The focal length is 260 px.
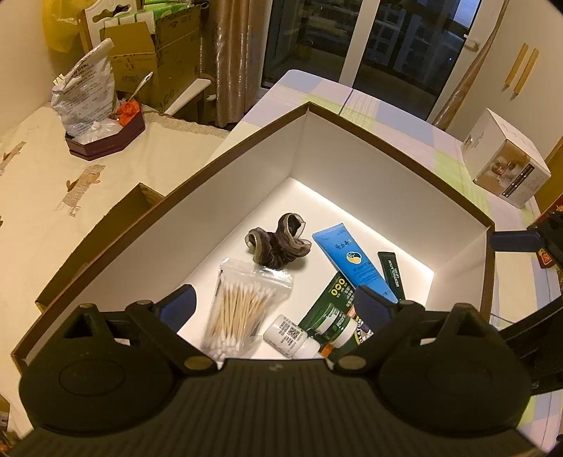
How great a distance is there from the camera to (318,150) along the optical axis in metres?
0.291

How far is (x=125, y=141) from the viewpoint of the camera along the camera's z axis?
71.2cm

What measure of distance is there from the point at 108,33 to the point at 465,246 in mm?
1160

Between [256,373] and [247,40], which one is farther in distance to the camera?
[247,40]

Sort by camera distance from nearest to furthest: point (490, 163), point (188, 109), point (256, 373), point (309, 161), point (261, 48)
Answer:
point (256, 373), point (309, 161), point (490, 163), point (188, 109), point (261, 48)

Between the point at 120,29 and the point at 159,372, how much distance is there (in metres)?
1.051

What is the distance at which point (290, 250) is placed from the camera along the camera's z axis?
0.236 metres

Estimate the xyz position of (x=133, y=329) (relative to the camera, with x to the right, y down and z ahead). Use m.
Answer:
(-0.050, 0.037, 0.077)

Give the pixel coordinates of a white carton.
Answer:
(503, 158)

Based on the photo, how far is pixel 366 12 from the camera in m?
1.072

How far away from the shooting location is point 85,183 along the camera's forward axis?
24.57 inches

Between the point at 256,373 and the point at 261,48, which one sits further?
the point at 261,48

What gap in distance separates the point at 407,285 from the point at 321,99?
0.398 metres

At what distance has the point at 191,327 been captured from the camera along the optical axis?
0.723 feet

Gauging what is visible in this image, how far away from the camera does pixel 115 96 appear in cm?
73.6

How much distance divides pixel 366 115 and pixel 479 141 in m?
0.269

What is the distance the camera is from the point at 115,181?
0.645 meters

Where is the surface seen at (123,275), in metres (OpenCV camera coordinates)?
(-0.105, 0.035, 0.155)
